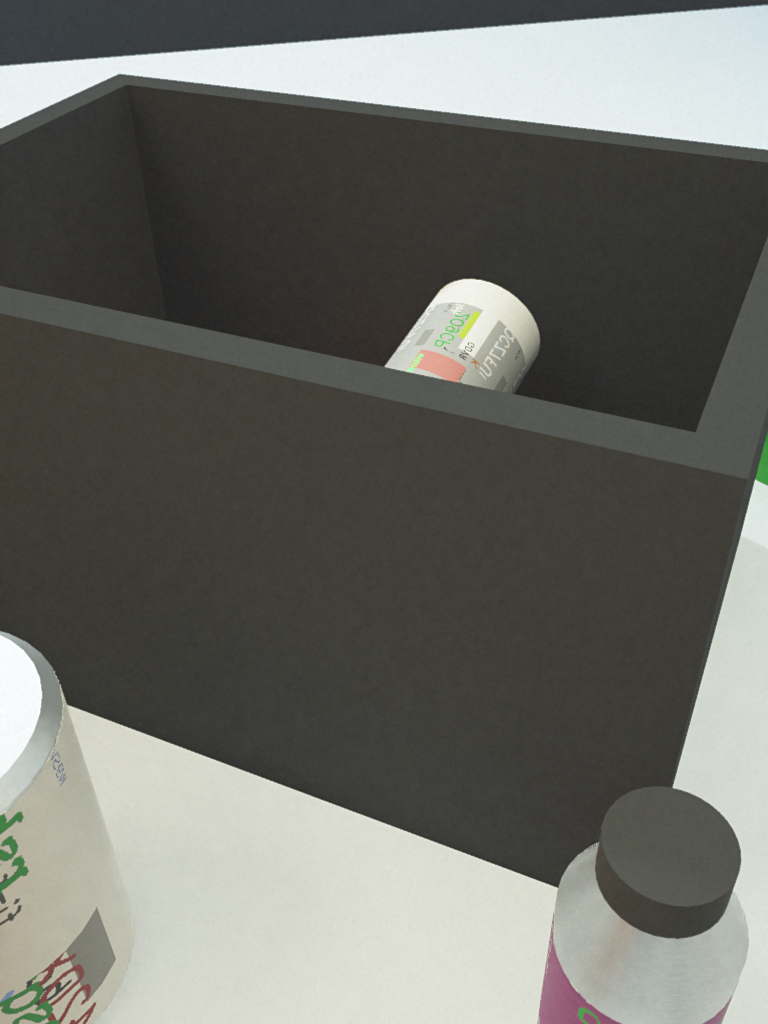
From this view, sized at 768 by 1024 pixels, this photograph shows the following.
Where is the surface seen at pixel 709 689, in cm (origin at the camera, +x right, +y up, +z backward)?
(12.4, -6.8, -38.8)

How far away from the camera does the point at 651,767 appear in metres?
0.273

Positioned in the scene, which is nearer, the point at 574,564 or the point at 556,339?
the point at 574,564

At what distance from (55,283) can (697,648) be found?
1.013ft

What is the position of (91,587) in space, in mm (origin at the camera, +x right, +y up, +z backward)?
(-96, -25, -334)

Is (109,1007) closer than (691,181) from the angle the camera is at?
Yes

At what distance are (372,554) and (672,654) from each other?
3.15 inches

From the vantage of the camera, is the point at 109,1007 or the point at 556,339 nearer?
the point at 109,1007

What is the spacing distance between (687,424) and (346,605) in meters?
0.201

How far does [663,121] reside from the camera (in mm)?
898

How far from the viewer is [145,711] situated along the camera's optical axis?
14.45 inches

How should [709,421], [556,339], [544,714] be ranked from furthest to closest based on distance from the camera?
[556,339], [544,714], [709,421]

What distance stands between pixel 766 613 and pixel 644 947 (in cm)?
22.6

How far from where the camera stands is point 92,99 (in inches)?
16.61

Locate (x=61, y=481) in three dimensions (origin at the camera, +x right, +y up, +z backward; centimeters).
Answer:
(-9.7, 0.9, -30.8)

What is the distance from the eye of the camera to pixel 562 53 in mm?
1074

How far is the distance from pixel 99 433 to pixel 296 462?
0.064m

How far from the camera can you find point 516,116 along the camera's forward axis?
0.917 metres

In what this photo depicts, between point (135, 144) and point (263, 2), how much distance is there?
282.0 cm

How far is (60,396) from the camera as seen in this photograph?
285mm

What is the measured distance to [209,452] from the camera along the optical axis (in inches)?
10.74

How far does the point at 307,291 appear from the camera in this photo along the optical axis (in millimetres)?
462

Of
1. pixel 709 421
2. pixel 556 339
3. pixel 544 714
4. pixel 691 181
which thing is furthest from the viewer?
pixel 556 339
